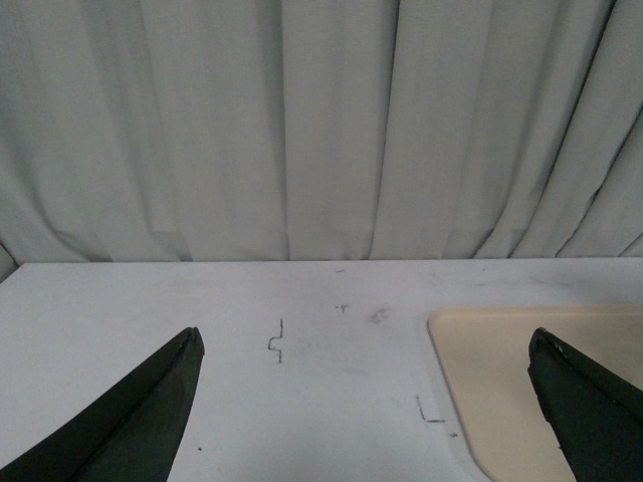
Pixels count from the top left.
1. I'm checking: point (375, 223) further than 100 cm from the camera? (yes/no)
no
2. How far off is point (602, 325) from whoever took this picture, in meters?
Maybe 0.478 m.
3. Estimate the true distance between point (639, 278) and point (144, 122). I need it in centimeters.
Estimated: 69.6 cm.
